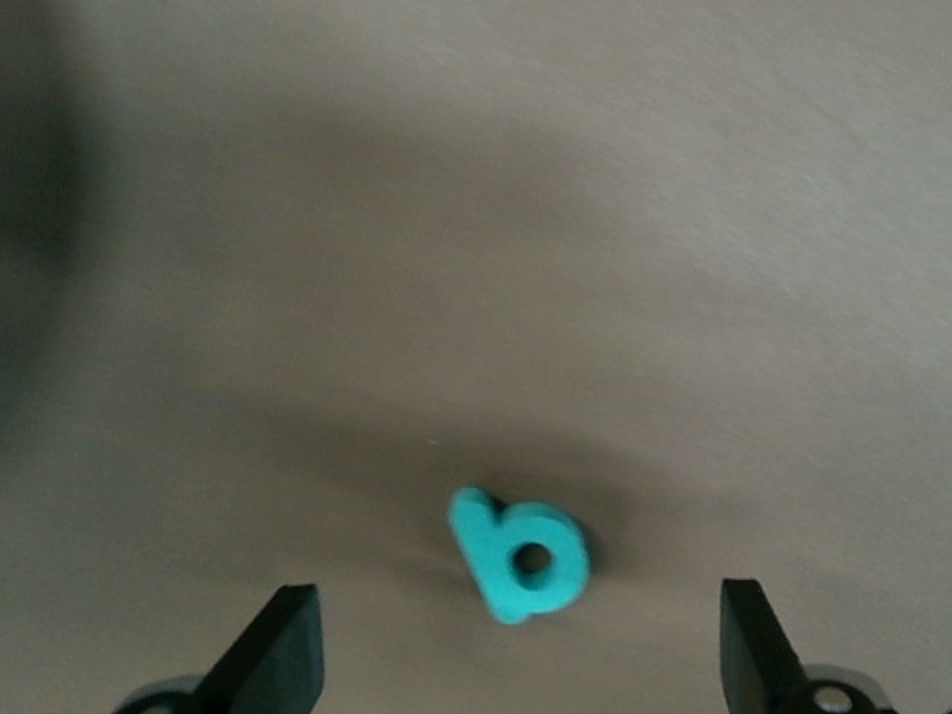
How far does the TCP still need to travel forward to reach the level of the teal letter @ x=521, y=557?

~0.016 meters

